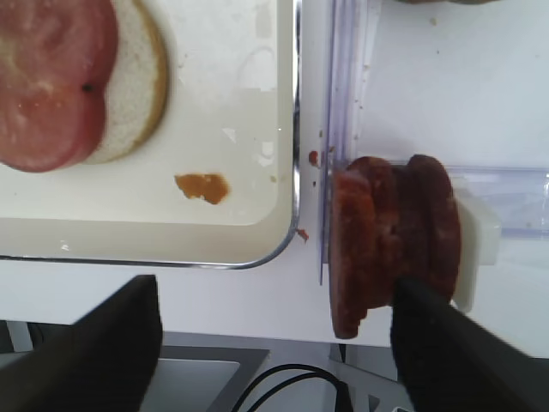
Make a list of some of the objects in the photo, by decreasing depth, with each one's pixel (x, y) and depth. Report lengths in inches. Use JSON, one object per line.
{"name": "brown sauce blob", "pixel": [213, 189], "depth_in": 8.0}
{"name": "white tray", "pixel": [232, 106], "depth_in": 7.4}
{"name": "clear plastic tray", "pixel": [463, 87], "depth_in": 7.0}
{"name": "round bread slice", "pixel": [136, 90], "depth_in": 6.9}
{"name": "red tomato slice", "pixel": [57, 57], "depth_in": 6.4}
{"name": "round bread slice", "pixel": [378, 172], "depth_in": 6.0}
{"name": "round bread slice", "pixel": [440, 212], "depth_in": 5.7}
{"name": "round bread slice", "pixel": [352, 243], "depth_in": 5.3}

